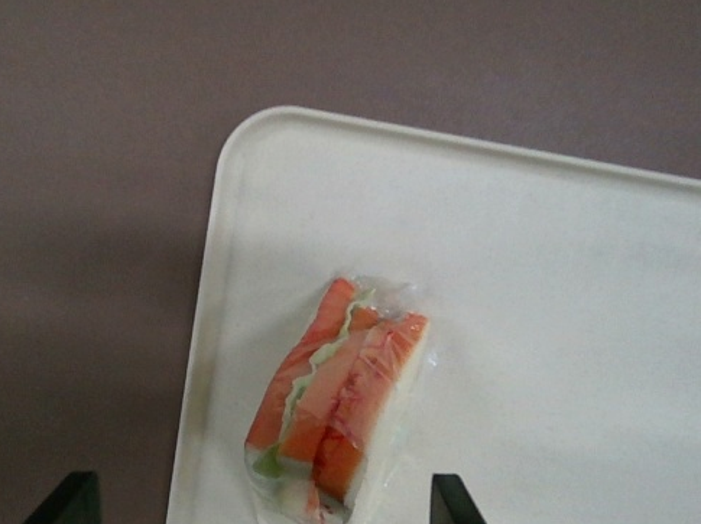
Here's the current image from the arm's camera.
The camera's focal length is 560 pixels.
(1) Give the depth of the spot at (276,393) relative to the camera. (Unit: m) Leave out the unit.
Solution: 0.21
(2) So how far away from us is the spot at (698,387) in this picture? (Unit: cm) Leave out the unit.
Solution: 29
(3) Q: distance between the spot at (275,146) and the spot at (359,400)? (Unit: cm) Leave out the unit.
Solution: 13
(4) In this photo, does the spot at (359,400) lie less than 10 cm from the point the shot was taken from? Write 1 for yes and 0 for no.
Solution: 0
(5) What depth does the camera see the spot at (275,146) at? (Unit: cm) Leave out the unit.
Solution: 28
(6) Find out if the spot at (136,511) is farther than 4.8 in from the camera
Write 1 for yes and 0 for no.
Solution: 1
